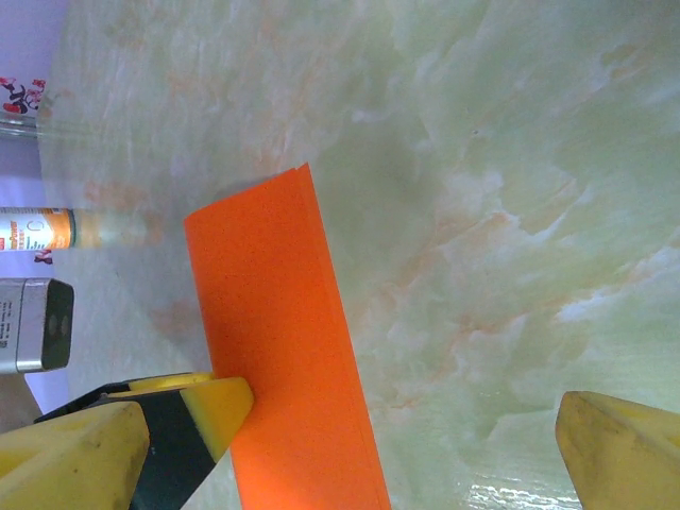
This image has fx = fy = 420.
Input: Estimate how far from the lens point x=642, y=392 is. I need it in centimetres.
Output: Around 10.7 centimetres
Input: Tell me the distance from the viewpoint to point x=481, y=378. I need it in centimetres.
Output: Around 14.0 centimetres
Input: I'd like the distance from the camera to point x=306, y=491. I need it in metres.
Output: Around 0.201 metres
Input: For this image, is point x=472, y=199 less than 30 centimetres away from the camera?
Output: Yes
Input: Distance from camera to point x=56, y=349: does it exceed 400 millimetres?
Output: No
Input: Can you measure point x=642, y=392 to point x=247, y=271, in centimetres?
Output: Around 18.3 centimetres
